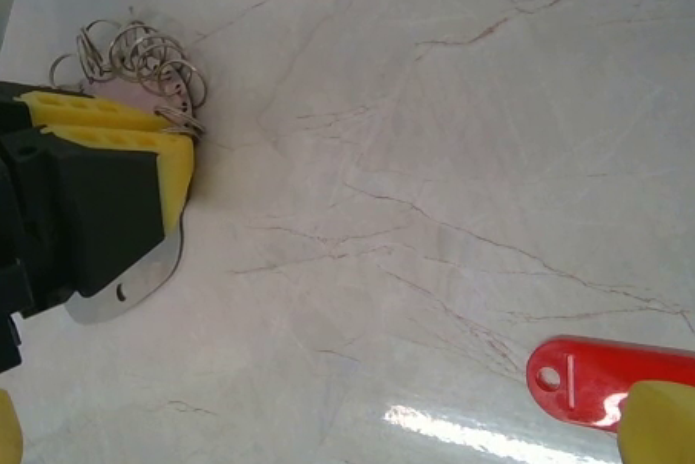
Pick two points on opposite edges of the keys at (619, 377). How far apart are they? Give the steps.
Real size ≈ 2.3 cm
Edges: (613, 432), (624, 342)
Apparent size = √((624 − 613)² + (432 − 342)²) = 91 px
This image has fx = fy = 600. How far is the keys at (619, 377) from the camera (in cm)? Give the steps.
Depth = focal length × real size ÷ apparent size = 600 × 2.3 ÷ 91 = 15.2 cm
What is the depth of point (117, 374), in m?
0.30
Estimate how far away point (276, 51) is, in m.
0.23
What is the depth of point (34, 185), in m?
0.19
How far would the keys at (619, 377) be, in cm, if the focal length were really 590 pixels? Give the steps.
Depth = focal length × real size ÷ apparent size = 590 × 2.3 ÷ 91 = 14.9 cm
